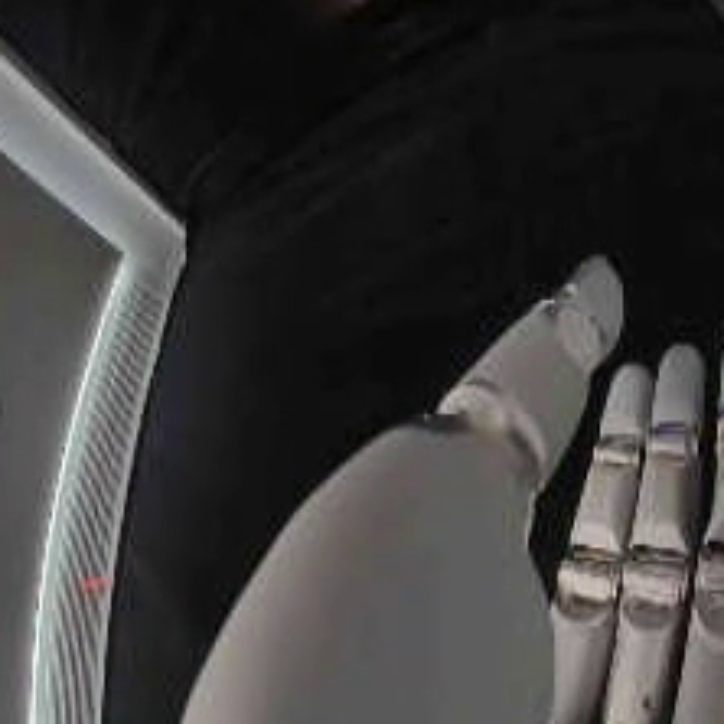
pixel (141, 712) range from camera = 1.086 m
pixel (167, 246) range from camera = 1.784 m
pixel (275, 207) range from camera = 1.385 m
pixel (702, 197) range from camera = 0.547 m
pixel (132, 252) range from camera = 1.698 m
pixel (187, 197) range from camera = 1.794 m
